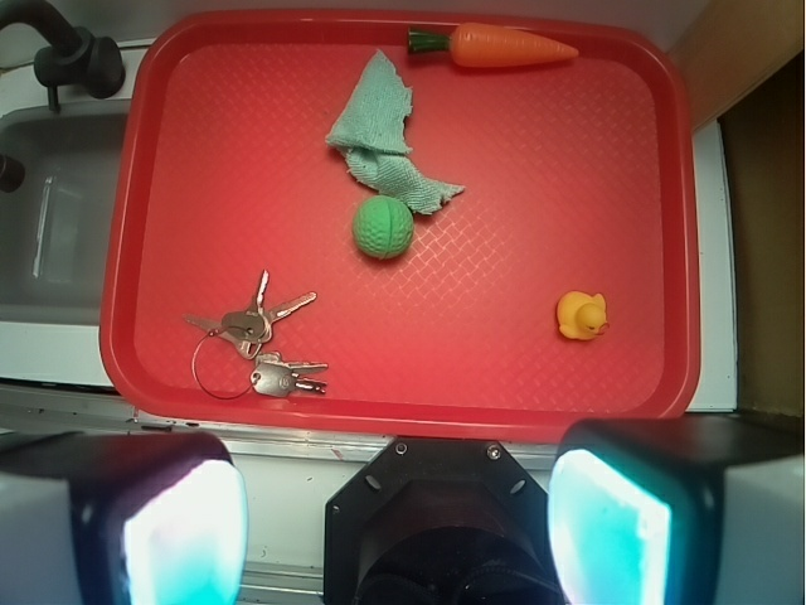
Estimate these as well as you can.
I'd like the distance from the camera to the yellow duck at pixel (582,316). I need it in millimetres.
It's 285 millimetres away.
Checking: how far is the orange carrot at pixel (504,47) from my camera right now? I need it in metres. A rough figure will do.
I'd estimate 0.30 metres.
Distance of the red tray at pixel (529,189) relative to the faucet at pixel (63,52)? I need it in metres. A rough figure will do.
Estimated: 0.37 metres.
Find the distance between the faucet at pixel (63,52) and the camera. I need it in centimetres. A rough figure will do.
It's 29 centimetres away.
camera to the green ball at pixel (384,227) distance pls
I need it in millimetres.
Close to 283 millimetres.
